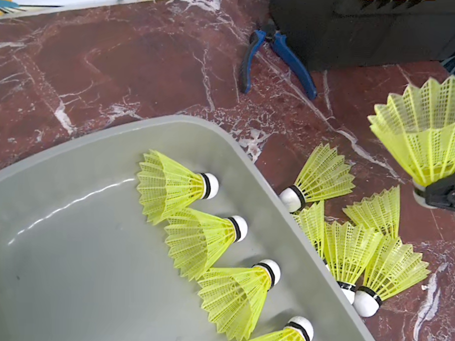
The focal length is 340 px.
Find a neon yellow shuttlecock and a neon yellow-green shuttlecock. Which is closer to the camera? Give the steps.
Neon yellow shuttlecock: pixel (234, 290), depth ≈ 29.5 cm
Neon yellow-green shuttlecock: pixel (428, 123), depth ≈ 22.2 cm
Comparison: 22.2 < 29.5
Answer: neon yellow-green shuttlecock
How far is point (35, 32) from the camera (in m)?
0.41
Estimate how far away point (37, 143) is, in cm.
35.1
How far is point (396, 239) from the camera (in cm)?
34.5
